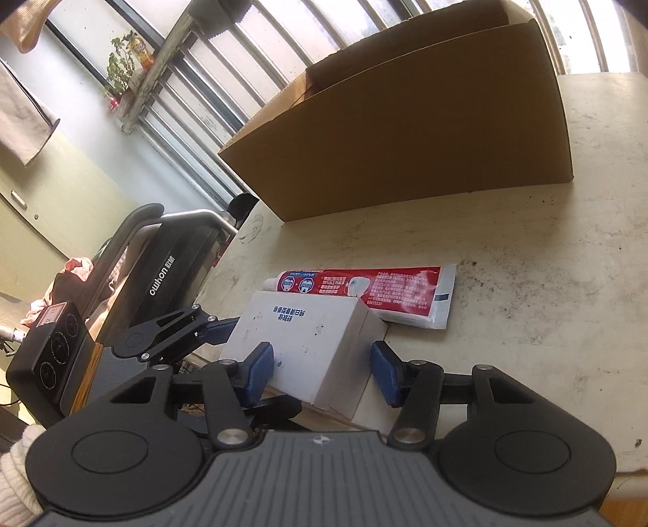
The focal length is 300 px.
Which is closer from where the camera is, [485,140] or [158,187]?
[485,140]

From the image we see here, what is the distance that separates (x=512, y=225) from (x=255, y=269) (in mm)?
267

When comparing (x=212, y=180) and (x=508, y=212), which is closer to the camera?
(x=508, y=212)

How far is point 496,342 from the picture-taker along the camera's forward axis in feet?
0.45

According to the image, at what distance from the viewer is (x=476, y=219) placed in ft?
0.62

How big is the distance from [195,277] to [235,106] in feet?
2.35

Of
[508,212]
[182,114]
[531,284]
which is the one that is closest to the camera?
[531,284]

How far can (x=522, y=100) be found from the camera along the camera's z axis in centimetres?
12.3

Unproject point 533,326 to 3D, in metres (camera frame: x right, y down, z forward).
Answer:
(0.109, 0.027, 0.127)

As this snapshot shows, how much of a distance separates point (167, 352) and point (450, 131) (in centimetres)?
27.2

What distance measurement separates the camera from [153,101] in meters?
1.03

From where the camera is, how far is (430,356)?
0.16m

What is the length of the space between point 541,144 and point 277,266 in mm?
267

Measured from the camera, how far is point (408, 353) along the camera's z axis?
16.8 cm

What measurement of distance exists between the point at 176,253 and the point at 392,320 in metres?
0.55

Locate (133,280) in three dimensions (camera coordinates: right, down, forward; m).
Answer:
(-0.382, 0.012, 0.512)

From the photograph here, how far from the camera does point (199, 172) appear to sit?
136.0 cm

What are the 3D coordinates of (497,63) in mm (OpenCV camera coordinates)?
(94, -113, 111)

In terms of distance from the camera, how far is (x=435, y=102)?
154 mm

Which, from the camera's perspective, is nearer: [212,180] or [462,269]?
[462,269]

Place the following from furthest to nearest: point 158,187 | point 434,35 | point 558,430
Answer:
point 158,187 > point 434,35 > point 558,430

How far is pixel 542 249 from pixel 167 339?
288mm

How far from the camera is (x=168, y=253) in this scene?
575 mm
